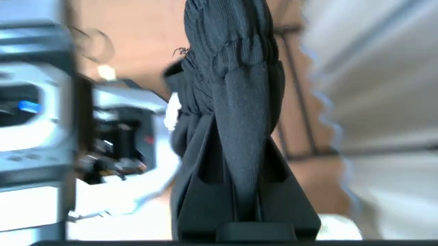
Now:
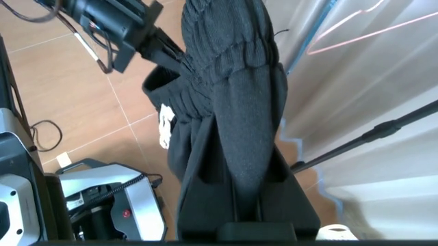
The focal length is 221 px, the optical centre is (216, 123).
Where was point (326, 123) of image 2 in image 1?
[380, 118]
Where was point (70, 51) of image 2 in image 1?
out of view
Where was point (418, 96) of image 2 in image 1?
out of view
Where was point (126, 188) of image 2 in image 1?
[154, 117]
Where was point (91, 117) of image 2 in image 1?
[140, 39]
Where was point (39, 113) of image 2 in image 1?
[95, 22]
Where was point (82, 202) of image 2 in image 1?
[116, 117]
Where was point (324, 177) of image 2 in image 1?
[351, 172]
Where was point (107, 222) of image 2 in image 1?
[130, 141]
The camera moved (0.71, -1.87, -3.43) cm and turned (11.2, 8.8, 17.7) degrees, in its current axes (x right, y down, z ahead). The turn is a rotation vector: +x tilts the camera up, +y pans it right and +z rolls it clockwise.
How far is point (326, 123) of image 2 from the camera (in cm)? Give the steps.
Same point in image 1: (380, 118)
Lens distortion: small
Without the rotation = (380, 118) rotated by (-11.2, -8.8, -17.7) degrees = (330, 119)
Disparity in x = 330 - 326 = 4 px, too small to triangulate
Estimated depth ≈ 107.3 cm
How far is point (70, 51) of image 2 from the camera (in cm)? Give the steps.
Same point in image 1: out of view, so can't triangulate
Estimated depth ≈ 140.9 cm
